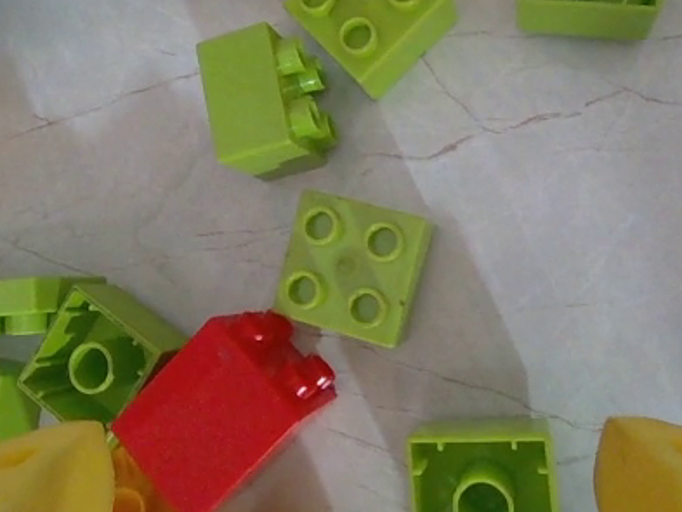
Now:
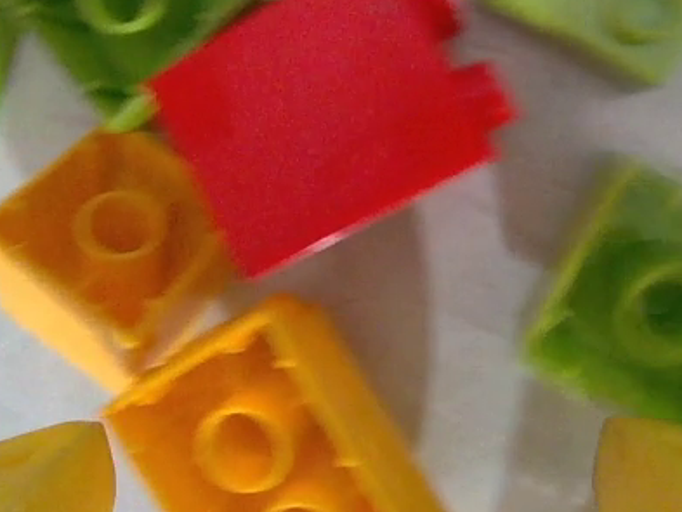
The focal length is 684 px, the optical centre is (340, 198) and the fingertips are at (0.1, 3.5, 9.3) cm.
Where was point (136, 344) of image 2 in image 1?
out of view
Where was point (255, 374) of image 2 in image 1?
out of view
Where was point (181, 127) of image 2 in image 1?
[137, 447]
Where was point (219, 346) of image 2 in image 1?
out of view
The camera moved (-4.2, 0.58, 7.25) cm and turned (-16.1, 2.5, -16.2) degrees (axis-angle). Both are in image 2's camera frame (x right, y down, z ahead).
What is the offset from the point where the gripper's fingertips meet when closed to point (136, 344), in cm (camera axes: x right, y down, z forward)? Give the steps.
Same point in image 1: out of view, so can't triangulate
Depth ≈ 10.1 cm
Right of the camera = (x - centre x) × depth / focal length = (136 - 340) × 10.1 / 684 = -3.0 cm
Down from the camera = (y - centre y) × depth / focal length = (344 - 198) × 10.1 / 684 = 2.2 cm
Offset = (right, down, depth) - fingertips = (-3.0, 2.2, 10.1) - (0.1, 3.5, 9.3) = (-3.1, -1.3, 0.8) cm
Between the fingers? maybe
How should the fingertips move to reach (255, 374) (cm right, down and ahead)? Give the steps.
Same point in image 1: out of view, so can't triangulate
Depth ≈ 10.3 cm
Right of the camera = (x - centre x) × depth / focal length = (255 - 340) × 10.3 / 684 = -1.3 cm
Down from the camera = (y - centre y) × depth / focal length = (374 - 198) × 10.3 / 684 = 2.7 cm
Offset = (right, down, depth) - fingertips = (-1.3, 2.7, 10.3) - (0.1, 3.5, 9.3) = (-1.4, -0.8, 1.0) cm
Between the fingers? maybe
